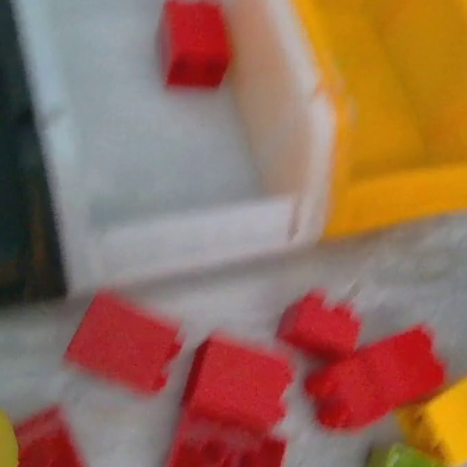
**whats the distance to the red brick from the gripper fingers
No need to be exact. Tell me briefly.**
0.24 meters away.

